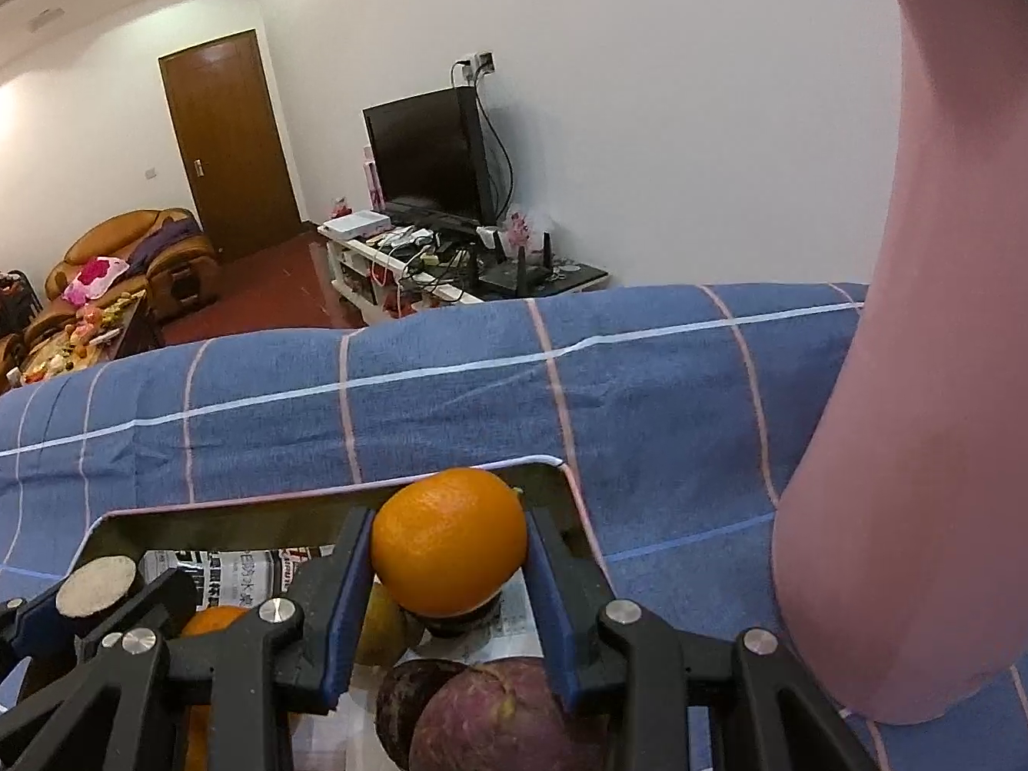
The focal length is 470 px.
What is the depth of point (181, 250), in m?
2.713
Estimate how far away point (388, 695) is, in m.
0.108
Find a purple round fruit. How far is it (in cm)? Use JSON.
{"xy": [506, 749], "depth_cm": 6.7}
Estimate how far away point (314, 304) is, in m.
2.628
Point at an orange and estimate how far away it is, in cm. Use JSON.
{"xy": [450, 541], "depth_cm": 10.0}
